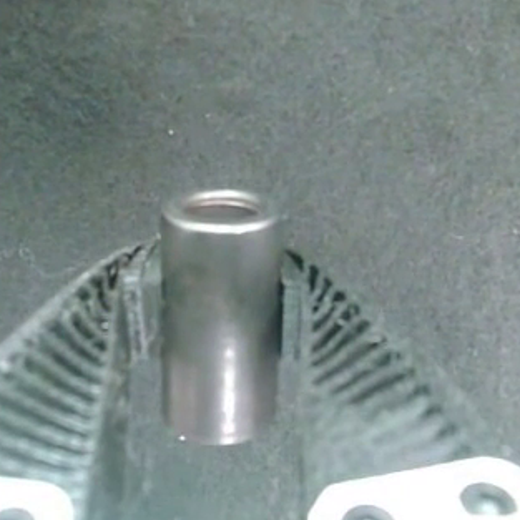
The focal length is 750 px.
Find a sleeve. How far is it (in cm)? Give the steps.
Location: (220, 303)
Opposite edges: (221, 190), (221, 444)
Span in pixels = 444 - 190 = 254 px
True span: about 4.2 cm
Distance = focal length * true span / span in pixels = 750 * 4.2 / 254 = 12.4 cm
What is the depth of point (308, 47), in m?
0.20
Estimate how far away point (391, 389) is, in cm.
9.5
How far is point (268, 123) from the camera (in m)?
0.20
